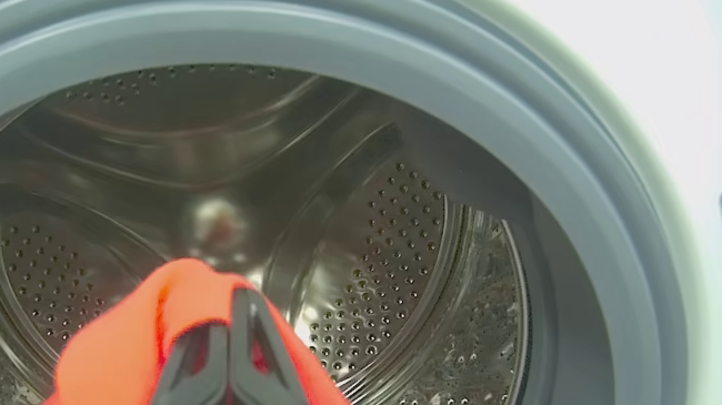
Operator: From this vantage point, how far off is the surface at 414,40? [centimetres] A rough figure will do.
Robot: 16 centimetres
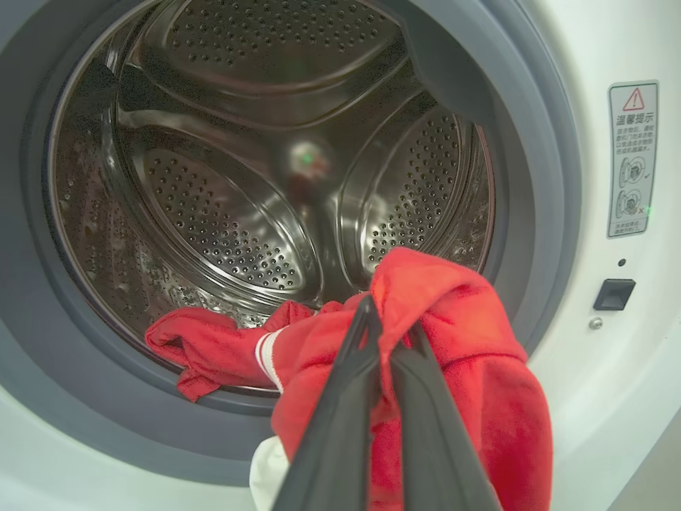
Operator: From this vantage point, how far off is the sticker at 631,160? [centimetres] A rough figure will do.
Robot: 16 centimetres
